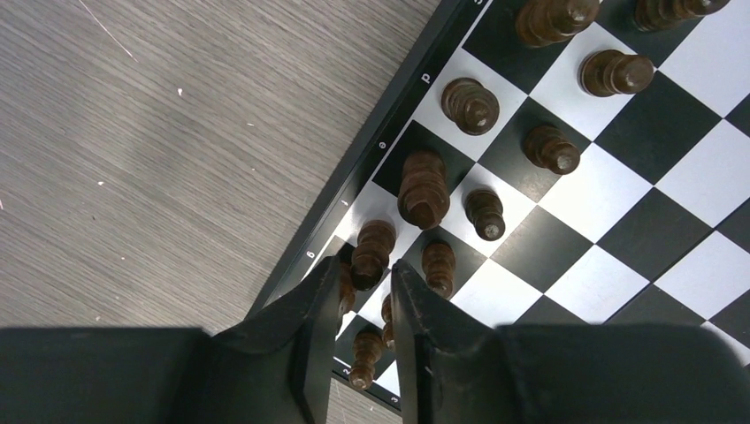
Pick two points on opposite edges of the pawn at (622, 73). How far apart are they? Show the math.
Physical size ≈ 2.5 cm
Endpoints: (580, 73), (653, 73)
Size in the image = 653 - 580 = 73 px
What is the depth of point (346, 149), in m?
0.18
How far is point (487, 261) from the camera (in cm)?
17.3
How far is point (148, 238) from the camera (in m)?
0.21
